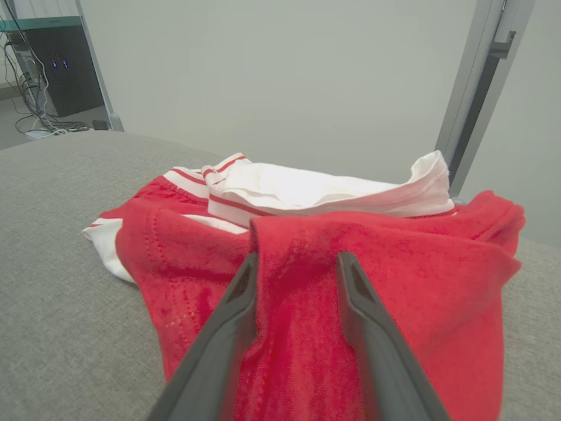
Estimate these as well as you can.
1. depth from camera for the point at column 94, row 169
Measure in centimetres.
about 31.6cm
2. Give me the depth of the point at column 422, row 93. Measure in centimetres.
about 48.3cm
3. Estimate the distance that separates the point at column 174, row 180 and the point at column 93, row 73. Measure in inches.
about 70.5in
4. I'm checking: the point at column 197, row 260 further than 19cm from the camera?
no
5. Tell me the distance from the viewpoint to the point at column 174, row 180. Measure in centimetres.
about 25.0cm
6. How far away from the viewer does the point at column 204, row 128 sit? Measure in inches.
about 30.9in
